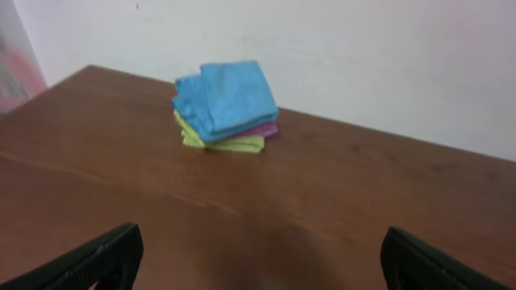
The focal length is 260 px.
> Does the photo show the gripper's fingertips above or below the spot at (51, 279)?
above
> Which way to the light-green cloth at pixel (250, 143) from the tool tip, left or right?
left
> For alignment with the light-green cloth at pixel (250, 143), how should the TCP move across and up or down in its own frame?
2.0 centimetres to the left, then 15.7 centimetres down
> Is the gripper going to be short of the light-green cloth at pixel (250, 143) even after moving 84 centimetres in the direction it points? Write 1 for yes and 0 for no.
0
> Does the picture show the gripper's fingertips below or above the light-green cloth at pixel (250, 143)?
below
